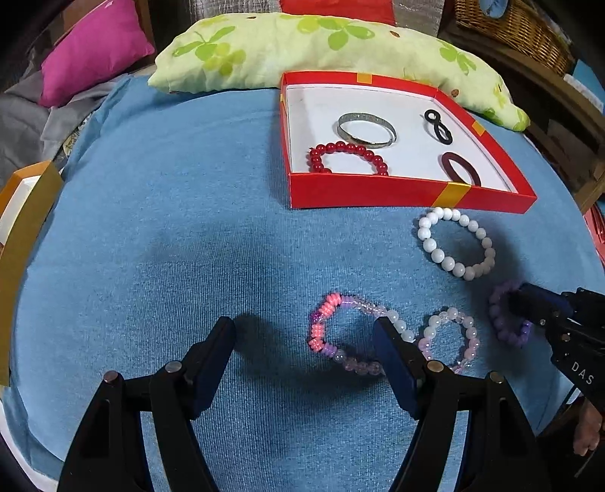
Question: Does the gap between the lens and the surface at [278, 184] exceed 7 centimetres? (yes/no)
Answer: Yes.

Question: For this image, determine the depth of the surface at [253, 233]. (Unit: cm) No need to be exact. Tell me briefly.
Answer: It's 15 centimetres away.

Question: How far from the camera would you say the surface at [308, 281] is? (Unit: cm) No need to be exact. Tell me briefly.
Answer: Somewhere near 14 centimetres.

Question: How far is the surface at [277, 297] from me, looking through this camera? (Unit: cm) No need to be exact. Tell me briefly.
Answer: The surface at [277, 297] sits about 13 centimetres away.

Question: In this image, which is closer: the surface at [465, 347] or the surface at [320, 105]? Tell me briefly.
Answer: That's the surface at [465, 347].

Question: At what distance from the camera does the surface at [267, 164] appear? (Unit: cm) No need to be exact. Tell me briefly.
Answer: Somewhere near 19 centimetres.

